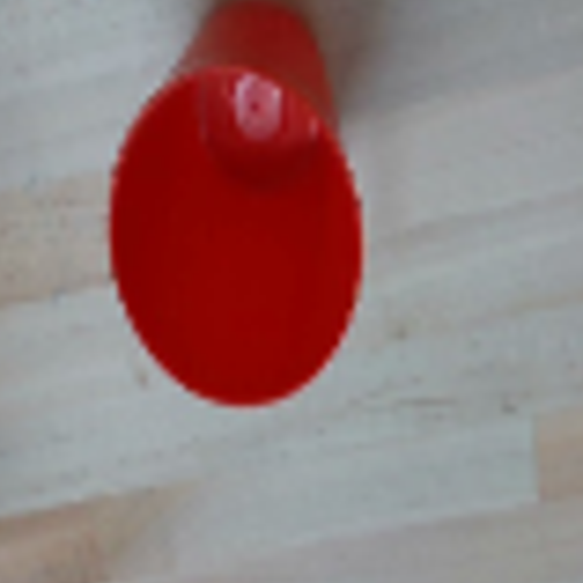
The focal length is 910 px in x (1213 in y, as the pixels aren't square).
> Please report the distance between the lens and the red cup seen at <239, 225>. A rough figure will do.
31 centimetres
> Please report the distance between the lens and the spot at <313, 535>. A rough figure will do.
37 centimetres
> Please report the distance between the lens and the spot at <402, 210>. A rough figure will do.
33 centimetres
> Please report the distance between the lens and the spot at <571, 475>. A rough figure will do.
36 centimetres
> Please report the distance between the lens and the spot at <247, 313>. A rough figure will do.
28 centimetres
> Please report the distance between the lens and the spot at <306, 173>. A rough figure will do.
31 centimetres
